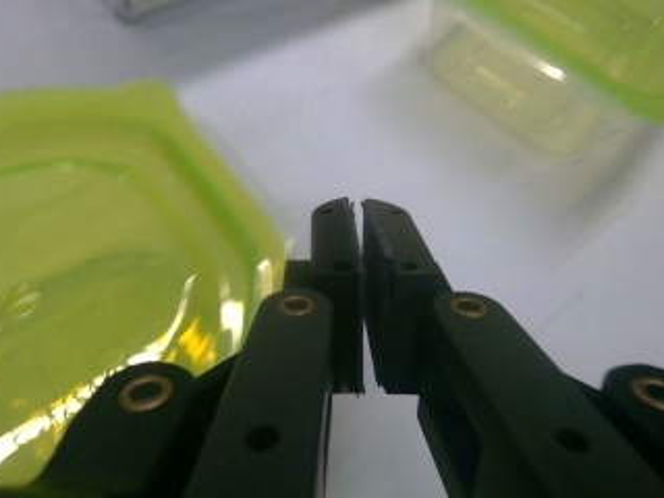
Ranking the spot at pixel 117,42 and the spot at pixel 638,461 by depth, the farther comes out as the spot at pixel 117,42.
The spot at pixel 660,397 has a depth from the camera of 6.3 cm.
In this image, the depth of the spot at pixel 247,90 is roughly 19.5 cm.
Relative to the camera, the spot at pixel 283,75 sits at a depth of 20.1 cm.
The z-distance from the camera to the spot at pixel 656,196 is 20.0 cm.
The distance from the camera to the spot at pixel 210,90 is 19.2 cm.
